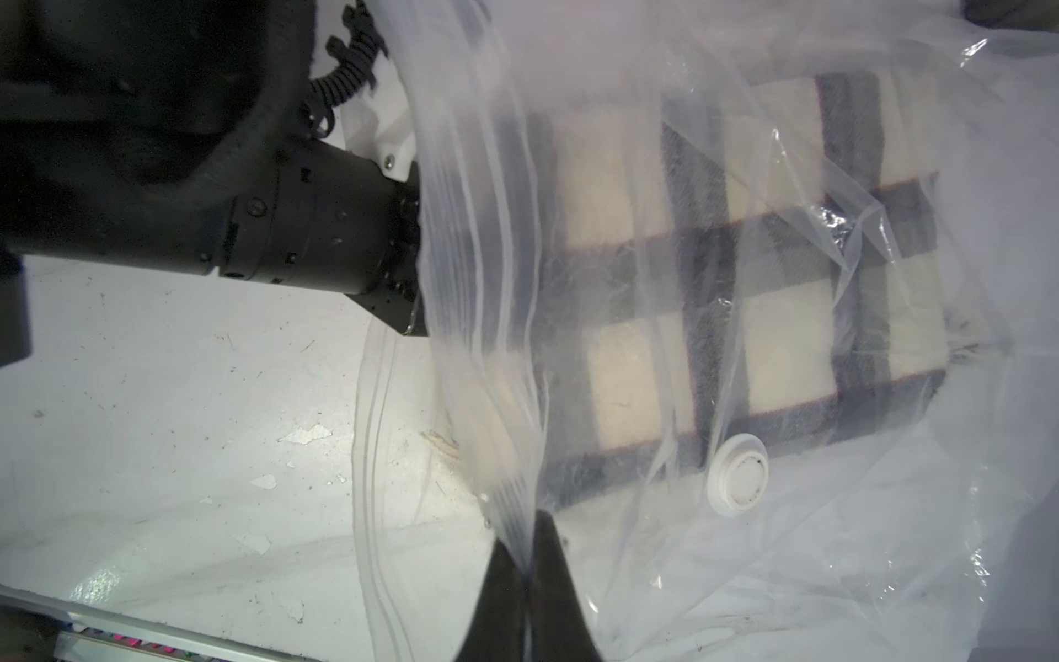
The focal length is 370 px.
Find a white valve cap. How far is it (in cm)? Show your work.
Position in the image: (740, 478)
Endpoints: (728, 516), (748, 433)
Apparent span = √((748 - 728)² + (516 - 433)²) = 85 px
Physical span ≈ 6.0 cm
Depth = focal length · physical span / apparent span = 370 · 6.0 / 85 = 26.1 cm
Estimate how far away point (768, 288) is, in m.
0.257
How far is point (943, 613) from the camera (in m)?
0.319
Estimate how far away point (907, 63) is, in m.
0.252
